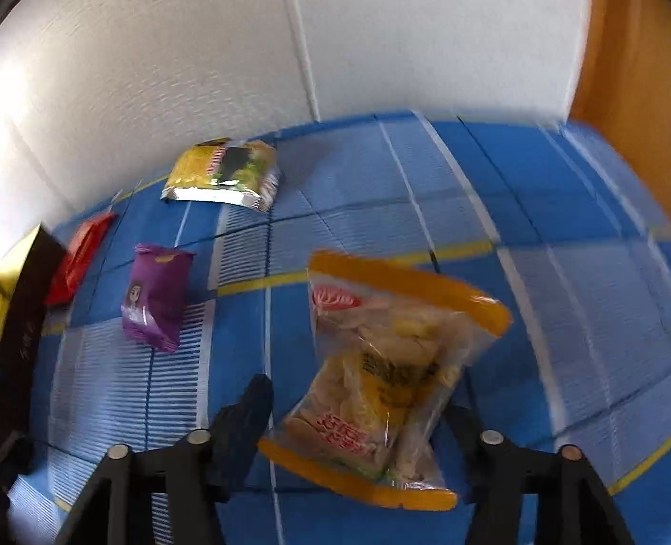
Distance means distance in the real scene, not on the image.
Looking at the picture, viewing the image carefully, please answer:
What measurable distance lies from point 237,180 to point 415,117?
164mm

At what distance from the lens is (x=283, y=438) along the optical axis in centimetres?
9.2

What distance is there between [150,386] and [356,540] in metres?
0.134

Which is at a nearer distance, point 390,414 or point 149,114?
point 390,414

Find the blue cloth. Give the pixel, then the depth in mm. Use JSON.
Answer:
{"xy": [565, 302], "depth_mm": 121}

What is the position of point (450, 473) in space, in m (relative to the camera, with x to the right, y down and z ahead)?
(0.033, 0.056, 0.064)

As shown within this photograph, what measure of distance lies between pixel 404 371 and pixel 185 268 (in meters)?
0.132

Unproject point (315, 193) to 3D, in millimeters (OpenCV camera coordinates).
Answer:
(-14, -53, 192)

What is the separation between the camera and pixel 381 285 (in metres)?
0.099

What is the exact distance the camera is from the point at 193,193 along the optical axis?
0.208 meters

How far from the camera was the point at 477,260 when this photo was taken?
0.145 meters

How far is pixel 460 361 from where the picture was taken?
8.8cm

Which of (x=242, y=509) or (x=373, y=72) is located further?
(x=373, y=72)

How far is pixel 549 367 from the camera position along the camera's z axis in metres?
0.105

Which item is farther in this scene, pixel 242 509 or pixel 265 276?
pixel 265 276

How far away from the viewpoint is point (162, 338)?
0.134 m

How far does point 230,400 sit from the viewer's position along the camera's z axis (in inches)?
4.88

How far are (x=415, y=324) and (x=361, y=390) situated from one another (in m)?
0.029
